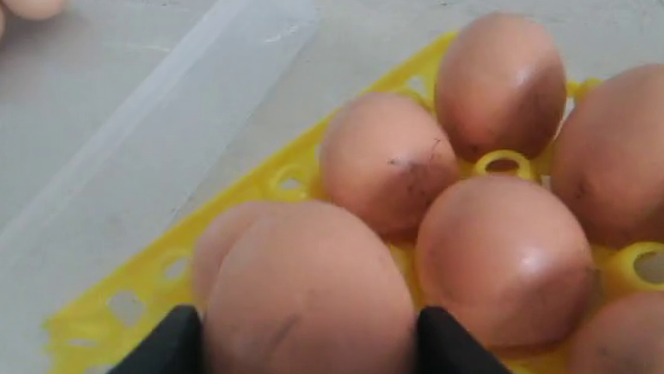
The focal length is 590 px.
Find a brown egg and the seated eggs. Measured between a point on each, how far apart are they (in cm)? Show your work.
Brown egg: pixel (307, 349), depth: about 9.2 cm
Seated eggs: pixel (503, 85), depth: about 17.7 cm
Difference across the image: about 8.1 cm
Depth difference = 17.7 - 9.2 = 8.5 cm
Total distance = sqrt(difference across the image^2 + depth difference^2) = sqrt(8.1^2 + 8.5^2) = 11.7 cm
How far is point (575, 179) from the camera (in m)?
0.161
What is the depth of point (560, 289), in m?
0.140
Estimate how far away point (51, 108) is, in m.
0.347
